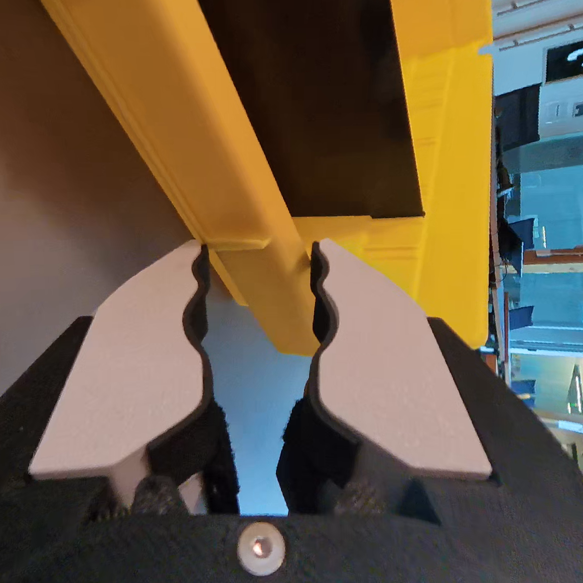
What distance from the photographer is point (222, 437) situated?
0.177 meters

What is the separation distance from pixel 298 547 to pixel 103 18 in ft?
0.338

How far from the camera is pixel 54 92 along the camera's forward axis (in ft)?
0.350

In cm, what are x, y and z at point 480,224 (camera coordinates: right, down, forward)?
(8.6, -3.3, 19.3)

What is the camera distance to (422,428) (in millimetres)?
73

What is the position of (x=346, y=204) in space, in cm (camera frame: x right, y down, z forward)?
(2.6, -4.4, 20.1)

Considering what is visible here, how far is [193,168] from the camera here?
0.107 m

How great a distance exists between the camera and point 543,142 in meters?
5.120

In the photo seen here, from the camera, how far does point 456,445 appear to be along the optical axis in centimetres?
7.1

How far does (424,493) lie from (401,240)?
14.5 cm

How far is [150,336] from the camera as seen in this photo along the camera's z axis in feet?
0.281

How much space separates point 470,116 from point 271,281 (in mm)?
193

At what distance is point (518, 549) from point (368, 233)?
15.5 centimetres

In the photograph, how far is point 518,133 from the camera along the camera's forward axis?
8.968 feet

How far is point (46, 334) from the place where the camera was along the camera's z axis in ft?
0.350

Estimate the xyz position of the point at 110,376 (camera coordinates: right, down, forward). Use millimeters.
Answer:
(-35, 16, 76)
